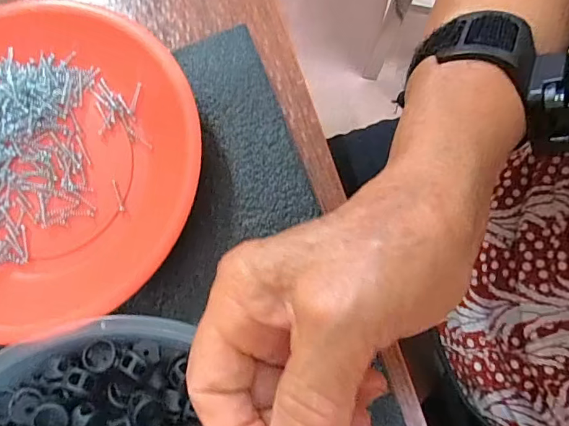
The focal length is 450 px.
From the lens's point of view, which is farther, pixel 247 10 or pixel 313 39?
pixel 313 39

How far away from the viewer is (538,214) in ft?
0.97

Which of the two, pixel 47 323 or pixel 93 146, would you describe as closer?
pixel 47 323

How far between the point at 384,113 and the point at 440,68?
680 mm

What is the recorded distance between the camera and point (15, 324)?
0.22 m

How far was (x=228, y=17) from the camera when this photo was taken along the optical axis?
300mm

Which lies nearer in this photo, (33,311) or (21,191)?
(33,311)

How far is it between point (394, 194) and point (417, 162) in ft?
0.06

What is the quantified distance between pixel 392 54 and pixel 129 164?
69.6 centimetres

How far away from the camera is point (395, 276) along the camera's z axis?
0.435ft

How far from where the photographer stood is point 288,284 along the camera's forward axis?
0.14 m

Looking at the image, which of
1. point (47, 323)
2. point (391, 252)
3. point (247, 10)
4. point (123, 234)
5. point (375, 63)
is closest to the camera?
point (391, 252)

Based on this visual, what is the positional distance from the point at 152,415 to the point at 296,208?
0.438ft

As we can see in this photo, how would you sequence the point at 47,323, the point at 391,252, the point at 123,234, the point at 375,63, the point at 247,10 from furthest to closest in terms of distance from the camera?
1. the point at 375,63
2. the point at 247,10
3. the point at 123,234
4. the point at 47,323
5. the point at 391,252

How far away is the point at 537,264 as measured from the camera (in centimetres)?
28.9

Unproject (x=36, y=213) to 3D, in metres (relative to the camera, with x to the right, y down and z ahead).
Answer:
(-0.147, 0.000, 0.251)

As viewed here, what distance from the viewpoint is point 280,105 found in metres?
0.28

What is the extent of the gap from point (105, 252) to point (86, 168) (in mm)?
55

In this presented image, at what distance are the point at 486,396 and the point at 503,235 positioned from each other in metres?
0.11

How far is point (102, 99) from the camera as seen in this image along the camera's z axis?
267mm

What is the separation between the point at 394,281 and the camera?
0.433ft

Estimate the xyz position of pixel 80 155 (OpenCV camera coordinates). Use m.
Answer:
(-0.124, -0.035, 0.260)

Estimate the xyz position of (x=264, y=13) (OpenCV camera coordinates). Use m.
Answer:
(-0.015, -0.136, 0.303)
